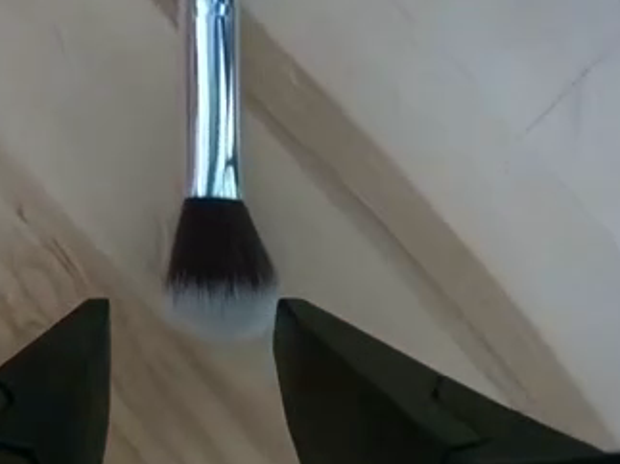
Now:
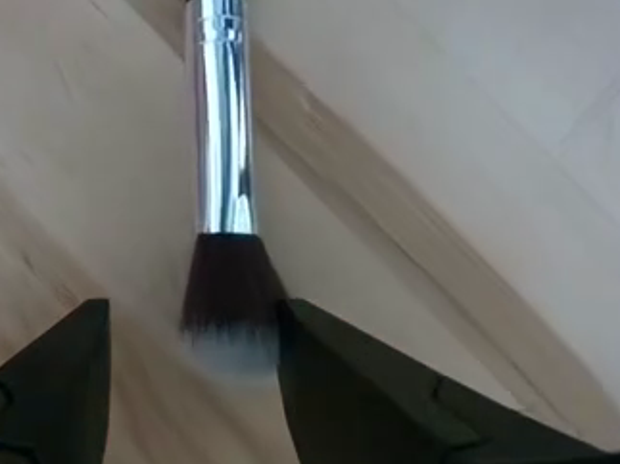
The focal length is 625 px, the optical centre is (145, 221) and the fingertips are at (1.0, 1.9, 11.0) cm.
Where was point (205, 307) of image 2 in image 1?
[190, 265]
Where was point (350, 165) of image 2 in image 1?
[332, 138]
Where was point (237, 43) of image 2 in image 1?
[227, 17]
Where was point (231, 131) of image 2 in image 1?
[219, 100]
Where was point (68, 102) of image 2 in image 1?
[65, 66]
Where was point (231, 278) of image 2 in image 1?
[216, 241]
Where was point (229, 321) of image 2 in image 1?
[212, 279]
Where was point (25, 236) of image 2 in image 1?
[21, 191]
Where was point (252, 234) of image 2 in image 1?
[237, 200]
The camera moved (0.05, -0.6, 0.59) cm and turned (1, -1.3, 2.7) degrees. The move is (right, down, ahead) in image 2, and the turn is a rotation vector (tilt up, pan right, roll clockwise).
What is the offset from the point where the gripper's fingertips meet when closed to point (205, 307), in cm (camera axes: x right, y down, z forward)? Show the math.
Match in image 1: (190, 265)
Lens distortion: small
Corrected for the turn = (190, 265) rotated by (-1, 1.3, -2.7) degrees = (207, 274)
Parallax in y = 274 - 307 = -33 px
Pixels from centre = 274 - 221 = 53 px
Depth = (focal length * move down - pixels from centre * move ahead) / parallax = (625 * (-0.6) - 53 * 0.59) / (-33) = (-375 - 31.27) / (-33) = -406.27 / (-33) = 12.3 cm
Right of the camera = (x - centre x) * depth / focal length = (205 - 145) * 12.3 / 625 = 1.2 cm
Down from the camera = (y - centre y) * depth / focal length = (307 - 221) * 12.3 / 625 = 1.7 cm
Offset = (right, down, depth) - fingertips = (1.2, 1.7, 12.3) - (1.0, 1.9, 11.0) = (0.2, -0.2, 1.3) cm
Between the fingers? maybe
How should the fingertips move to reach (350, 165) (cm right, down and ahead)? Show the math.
Match in image 1: (332, 138)
Lens distortion: small
Corrected for the turn = (332, 138) rotated by (-1, 1.3, -2.7) degrees = (343, 139)
Parallax in y = 139 - 165 = -26 px
Pixels from centre = 139 - 221 = -82 px
Depth = (focal length * move down - pixels from centre * move ahead) / parallax = (625 * (-0.6) - (-82) * 0.59) / (-26) = (-375 - (-48.38)) / (-26) = -326.62 / (-26) = 12.6 cm
Right of the camera = (x - centre x) * depth / focal length = (350 - 145) * 12.6 / 625 = 4.1 cm
Down from the camera = (y - centre y) * depth / focal length = (165 - 221) * 12.6 / 625 = -1.1 cm
Offset = (right, down, depth) - fingertips = (4.1, -1.1, 12.6) - (1.0, 1.9, 11.0) = (3.1, -3.0, 1.6) cm
Between the fingers? no
